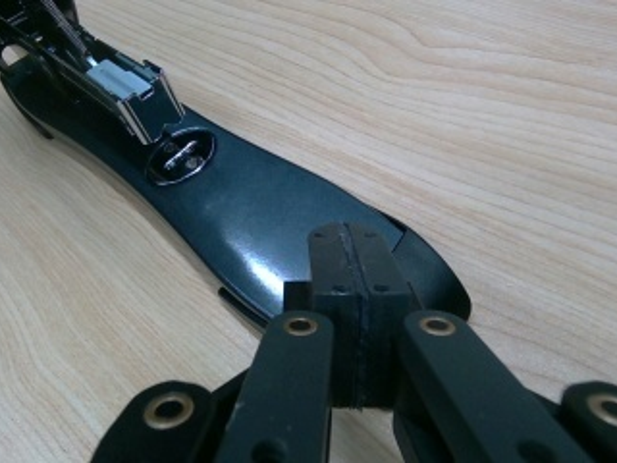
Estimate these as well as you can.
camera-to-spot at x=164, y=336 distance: 13.1cm
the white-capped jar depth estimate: No white-capped jar visible
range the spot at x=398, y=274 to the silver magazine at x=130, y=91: 10.4cm
